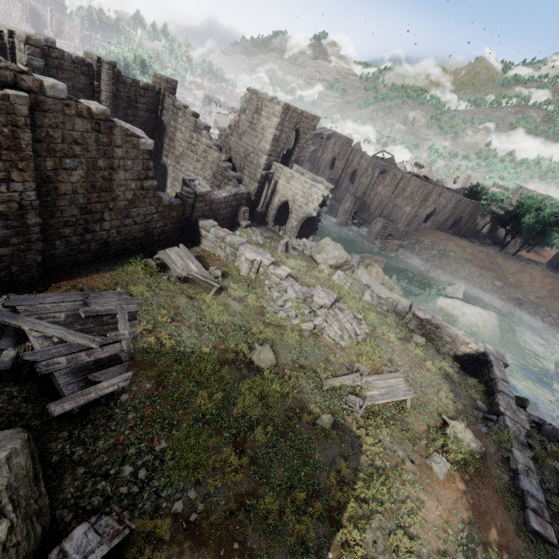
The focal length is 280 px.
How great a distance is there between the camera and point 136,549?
5660mm

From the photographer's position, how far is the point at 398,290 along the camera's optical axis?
81.5ft

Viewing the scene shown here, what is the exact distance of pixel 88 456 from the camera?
6.92 m

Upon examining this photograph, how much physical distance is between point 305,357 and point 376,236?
1415 inches

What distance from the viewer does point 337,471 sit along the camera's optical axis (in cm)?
841

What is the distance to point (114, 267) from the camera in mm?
13398

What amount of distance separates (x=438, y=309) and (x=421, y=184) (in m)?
21.7

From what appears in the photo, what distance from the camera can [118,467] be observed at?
6.91 metres

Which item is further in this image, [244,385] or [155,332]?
[155,332]

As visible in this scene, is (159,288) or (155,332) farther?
(159,288)

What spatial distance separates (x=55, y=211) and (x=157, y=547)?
11421 millimetres

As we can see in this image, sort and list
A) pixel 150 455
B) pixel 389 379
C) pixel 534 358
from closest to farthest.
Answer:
pixel 150 455
pixel 389 379
pixel 534 358

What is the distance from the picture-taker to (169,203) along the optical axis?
15.6 metres

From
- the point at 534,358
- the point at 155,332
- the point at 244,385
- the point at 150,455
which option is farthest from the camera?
the point at 534,358

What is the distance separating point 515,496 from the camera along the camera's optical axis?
31.1ft

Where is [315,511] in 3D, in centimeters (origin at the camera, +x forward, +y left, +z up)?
(737, -96, -612)

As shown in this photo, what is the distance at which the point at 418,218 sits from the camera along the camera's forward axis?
1761 inches

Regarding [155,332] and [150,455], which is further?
[155,332]

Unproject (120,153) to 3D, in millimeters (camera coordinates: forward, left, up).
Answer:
(11789, 6687, 5323)

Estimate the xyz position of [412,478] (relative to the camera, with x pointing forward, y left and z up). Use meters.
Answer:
(8.95, -4.26, -6.36)

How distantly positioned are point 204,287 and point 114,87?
1551 centimetres

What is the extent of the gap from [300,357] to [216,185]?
51.7 feet

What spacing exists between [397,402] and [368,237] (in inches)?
1423
